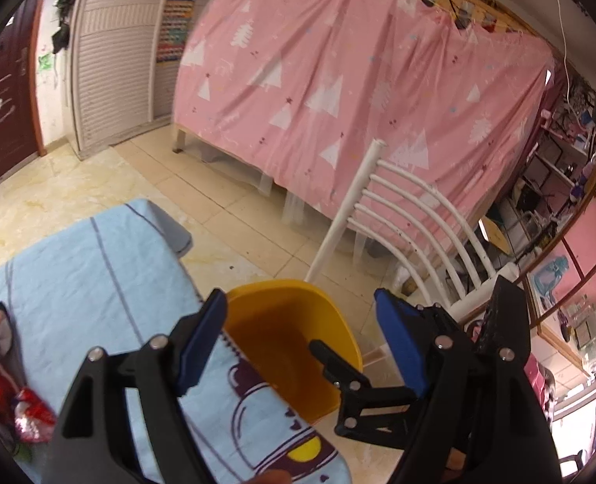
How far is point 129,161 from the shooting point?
1435 millimetres

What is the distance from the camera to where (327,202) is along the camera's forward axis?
121.8 cm

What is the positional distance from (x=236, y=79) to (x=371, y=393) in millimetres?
1489

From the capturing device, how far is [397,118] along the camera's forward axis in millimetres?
1004

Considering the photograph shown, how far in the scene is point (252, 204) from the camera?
1476mm

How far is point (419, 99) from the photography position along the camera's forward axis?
2.930 feet

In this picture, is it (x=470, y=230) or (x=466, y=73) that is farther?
(x=466, y=73)

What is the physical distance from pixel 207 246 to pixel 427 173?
1165 mm

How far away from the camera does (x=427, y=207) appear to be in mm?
391

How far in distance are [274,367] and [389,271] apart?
1120 millimetres

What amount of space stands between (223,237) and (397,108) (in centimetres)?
111.6

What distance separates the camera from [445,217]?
100.0cm

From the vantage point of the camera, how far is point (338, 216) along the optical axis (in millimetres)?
524

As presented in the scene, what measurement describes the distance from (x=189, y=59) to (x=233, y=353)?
1732 millimetres

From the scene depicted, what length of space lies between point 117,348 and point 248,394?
12.8cm

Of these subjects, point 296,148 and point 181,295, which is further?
point 296,148

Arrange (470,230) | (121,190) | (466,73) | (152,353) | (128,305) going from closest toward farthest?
(152,353) < (128,305) < (470,230) < (466,73) < (121,190)

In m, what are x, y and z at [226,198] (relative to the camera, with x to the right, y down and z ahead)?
(-0.452, -0.273, 1.456)

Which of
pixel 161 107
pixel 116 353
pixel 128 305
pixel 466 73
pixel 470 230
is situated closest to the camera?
pixel 116 353

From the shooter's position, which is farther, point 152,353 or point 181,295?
point 181,295

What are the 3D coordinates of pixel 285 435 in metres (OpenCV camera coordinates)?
(-0.011, 0.164, 0.156)

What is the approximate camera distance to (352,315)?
1139 mm

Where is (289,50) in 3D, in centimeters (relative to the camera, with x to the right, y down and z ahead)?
(-4.6, -99.2, 96.5)
